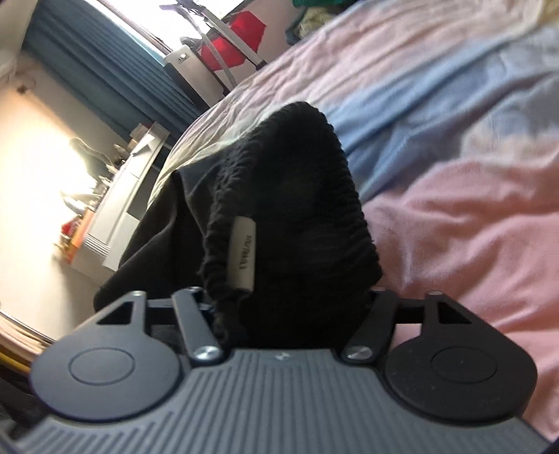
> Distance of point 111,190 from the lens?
The z-distance from the camera to point 111,190 is 131.3 centimetres.
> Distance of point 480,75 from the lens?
The z-distance from the camera to point 480,75 is 17.4 centimetres.
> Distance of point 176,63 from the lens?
The z-distance from the camera to point 176,63 is 96.3 centimetres.
